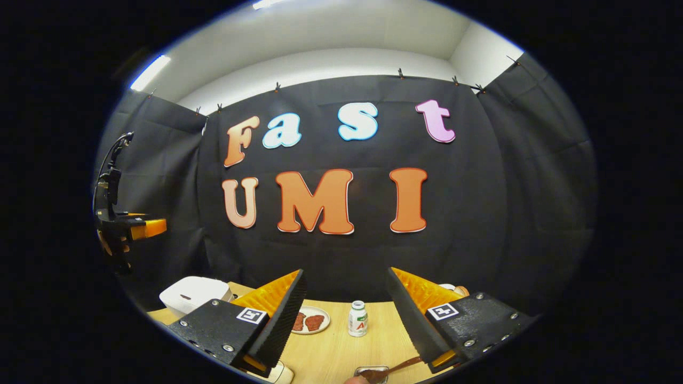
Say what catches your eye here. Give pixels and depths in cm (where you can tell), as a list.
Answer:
- small dark holder (371,374)
- rice cooker (194,294)
- wooden spoon handle (403,365)
- small white bottle (358,318): 36.8 cm

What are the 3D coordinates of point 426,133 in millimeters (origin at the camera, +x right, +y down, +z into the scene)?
(393, -331, 690)

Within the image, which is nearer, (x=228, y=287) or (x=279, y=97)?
(x=228, y=287)

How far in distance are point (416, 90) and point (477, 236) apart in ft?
2.966

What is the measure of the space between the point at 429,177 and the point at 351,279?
63.1cm

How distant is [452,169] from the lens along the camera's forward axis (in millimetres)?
661

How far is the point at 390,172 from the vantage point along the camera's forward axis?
0.702 meters

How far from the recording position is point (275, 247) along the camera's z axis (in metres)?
0.753

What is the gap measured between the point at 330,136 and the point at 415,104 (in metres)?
0.486

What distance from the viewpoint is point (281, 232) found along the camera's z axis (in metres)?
0.752

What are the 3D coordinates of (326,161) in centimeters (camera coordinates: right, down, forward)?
(-7.4, -16.9, 74.1)

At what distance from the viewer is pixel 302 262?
736mm

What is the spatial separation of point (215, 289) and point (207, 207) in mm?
574

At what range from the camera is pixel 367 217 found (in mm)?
706

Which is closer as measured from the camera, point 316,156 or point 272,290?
point 272,290

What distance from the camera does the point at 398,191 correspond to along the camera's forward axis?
69.4 centimetres

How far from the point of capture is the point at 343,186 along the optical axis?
0.726 metres
